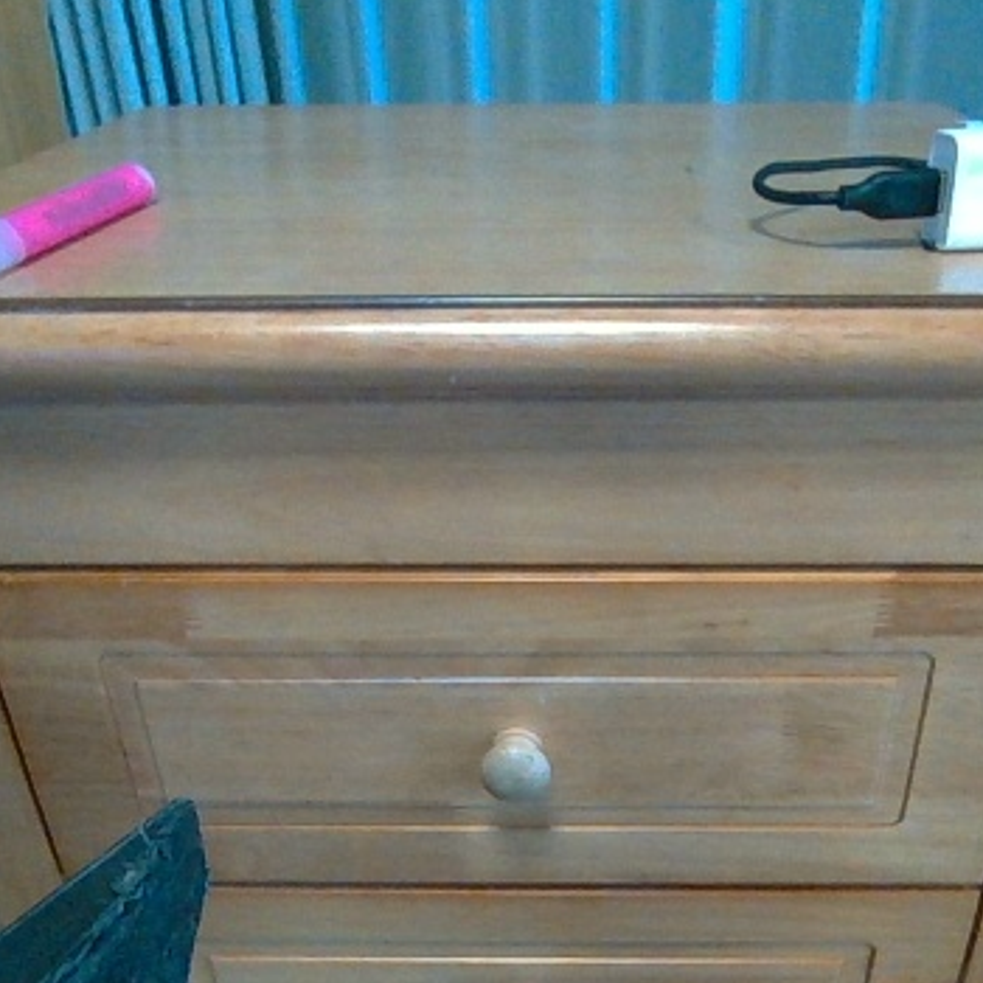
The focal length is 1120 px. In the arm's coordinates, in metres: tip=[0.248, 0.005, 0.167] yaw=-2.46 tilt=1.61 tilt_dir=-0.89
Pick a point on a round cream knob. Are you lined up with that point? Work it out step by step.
Round cream knob: at (518, 765)
Spot straight below the gripper: below the picture
Offset right in the picture: about -0.026 m
Offset up in the picture: about 0.243 m
Picture right, in the arm's axes = (cos(yaw), sin(yaw)) = (cos(-2.46), sin(-2.46)) = (-0.777, -0.630)
Picture up, in the arm's axes = (-sin(yaw), cos(yaw)) = (0.630, -0.777)
Move = offset right * picture right + offset up * picture up = -0.026 * (-0.777, -0.630) + 0.243 * (0.630, -0.777) = (0.173, -0.172) m
Target = tip + move = (0.248, 0.005) + (0.173, -0.172) = (0.421, -0.167) m
Distance to move = sqrt(0.173^2 + (-0.172)^2) = 0.244 m
Lined up (within 0.02 m)? 0.244 >= 0.02, so no
